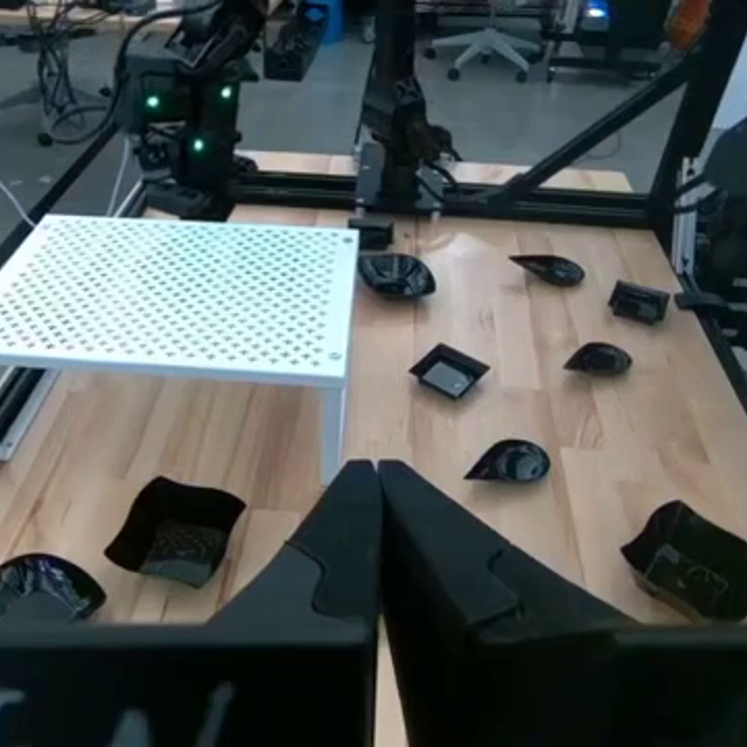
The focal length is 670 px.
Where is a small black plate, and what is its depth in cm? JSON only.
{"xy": [449, 372], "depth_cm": 70.0}
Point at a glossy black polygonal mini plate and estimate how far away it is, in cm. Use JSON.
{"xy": [173, 540], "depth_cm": 53.0}
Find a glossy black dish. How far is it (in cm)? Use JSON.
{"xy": [698, 567], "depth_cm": 50.5}
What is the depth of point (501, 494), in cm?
59.5
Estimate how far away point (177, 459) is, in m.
0.618
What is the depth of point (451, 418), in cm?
66.6
